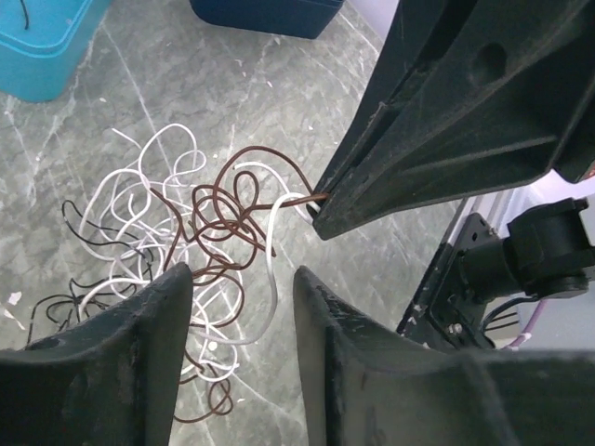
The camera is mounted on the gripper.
The estimated depth of the point at (530, 134) from the camera is thirteen centimetres.
As for the point at (89, 167) and the point at (556, 25), the farther away is the point at (89, 167).
The distance from the camera to the point at (590, 165) is thirteen centimetres.
Seen from the camera, the point at (82, 221) lies at a depth of twenty-eight centimetres.
The real-world distance between the point at (556, 25) and the point at (530, 134) is approximately five centimetres.
